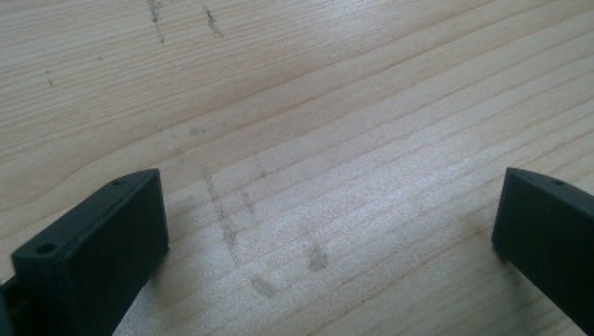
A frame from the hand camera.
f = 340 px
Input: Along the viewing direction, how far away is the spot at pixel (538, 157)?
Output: About 118 mm
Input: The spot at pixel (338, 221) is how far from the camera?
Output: About 108 mm
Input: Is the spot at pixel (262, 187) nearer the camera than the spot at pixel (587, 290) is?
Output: No
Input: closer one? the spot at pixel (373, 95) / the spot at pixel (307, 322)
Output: The spot at pixel (307, 322)
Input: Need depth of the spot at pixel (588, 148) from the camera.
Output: About 119 mm
